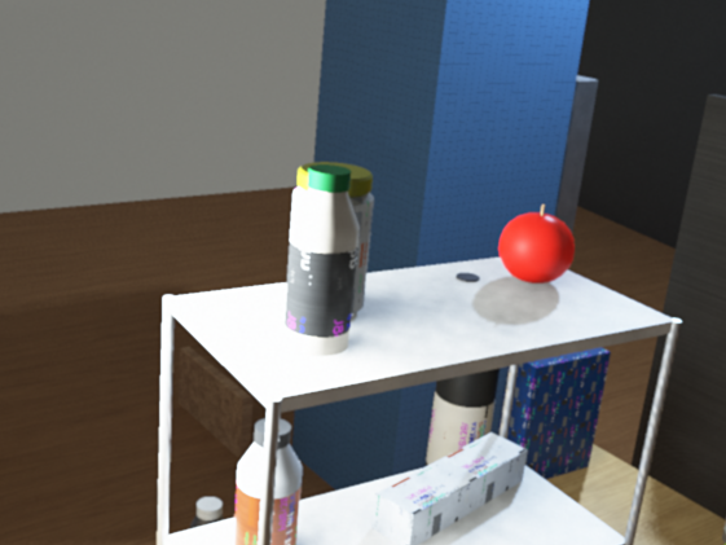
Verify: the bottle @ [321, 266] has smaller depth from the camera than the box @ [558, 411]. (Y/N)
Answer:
Y.
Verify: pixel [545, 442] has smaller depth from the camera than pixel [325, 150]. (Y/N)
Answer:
Y.
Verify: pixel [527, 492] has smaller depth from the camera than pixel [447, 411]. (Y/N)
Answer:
Y.
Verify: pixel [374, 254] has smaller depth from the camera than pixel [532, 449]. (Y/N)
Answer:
N.
